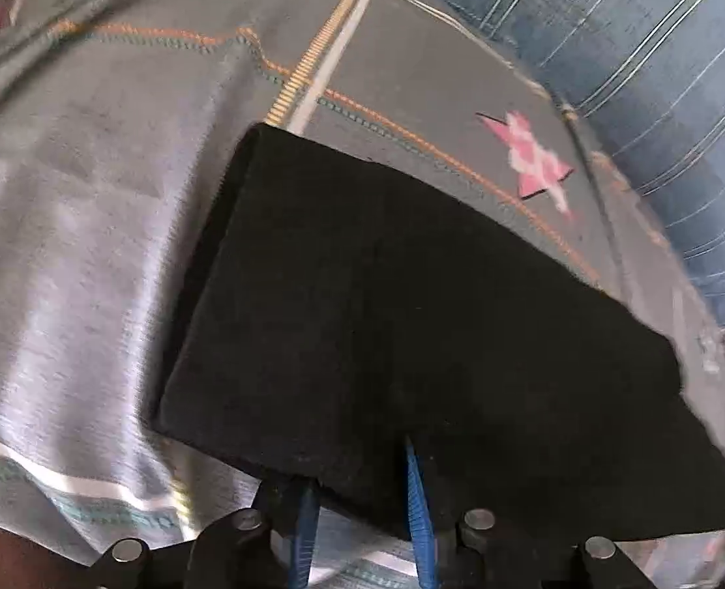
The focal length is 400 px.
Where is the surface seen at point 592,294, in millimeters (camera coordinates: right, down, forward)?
(150, -4, 232)

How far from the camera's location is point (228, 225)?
14.0 cm

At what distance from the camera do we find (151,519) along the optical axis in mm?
101

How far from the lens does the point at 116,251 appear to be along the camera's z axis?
123mm

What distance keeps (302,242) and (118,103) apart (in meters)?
0.113

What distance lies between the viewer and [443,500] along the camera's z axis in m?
0.083

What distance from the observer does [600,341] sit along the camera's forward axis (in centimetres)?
21.8

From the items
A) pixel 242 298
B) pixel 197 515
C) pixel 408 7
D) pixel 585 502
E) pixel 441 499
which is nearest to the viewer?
pixel 441 499

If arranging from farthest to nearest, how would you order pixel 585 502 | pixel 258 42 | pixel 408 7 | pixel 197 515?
1. pixel 408 7
2. pixel 258 42
3. pixel 585 502
4. pixel 197 515

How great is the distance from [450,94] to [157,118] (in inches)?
7.71

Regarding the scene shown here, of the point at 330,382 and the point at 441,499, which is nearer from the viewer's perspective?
the point at 441,499

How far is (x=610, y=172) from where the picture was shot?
39.5 cm

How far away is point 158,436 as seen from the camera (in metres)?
0.104

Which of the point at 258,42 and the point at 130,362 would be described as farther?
the point at 258,42

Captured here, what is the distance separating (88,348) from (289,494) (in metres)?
0.082

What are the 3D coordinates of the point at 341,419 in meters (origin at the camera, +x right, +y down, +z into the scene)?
(-0.007, 0.041, 0.126)

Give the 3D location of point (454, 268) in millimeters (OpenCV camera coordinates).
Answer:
(41, -12, 178)

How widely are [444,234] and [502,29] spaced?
13.46 inches

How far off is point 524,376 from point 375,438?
0.288 feet

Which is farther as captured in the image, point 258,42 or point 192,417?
point 258,42

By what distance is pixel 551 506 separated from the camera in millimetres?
157

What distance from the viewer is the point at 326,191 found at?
0.162 metres

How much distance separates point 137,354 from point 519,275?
17.8 cm
